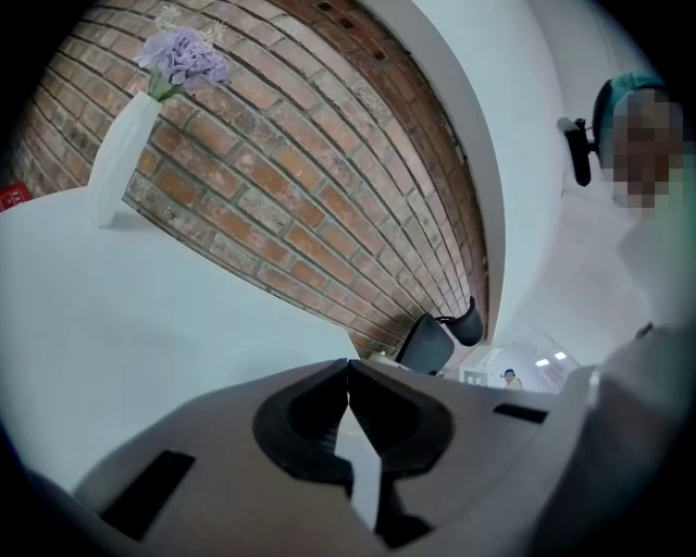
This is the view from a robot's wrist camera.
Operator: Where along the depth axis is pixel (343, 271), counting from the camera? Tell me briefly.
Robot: Looks like 18.5 inches.
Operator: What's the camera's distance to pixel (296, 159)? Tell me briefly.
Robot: Roughly 11.5 inches.
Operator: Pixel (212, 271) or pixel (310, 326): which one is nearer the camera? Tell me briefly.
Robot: Closer: pixel (212, 271)
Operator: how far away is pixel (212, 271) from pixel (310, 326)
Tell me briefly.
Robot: About 11.3 inches.
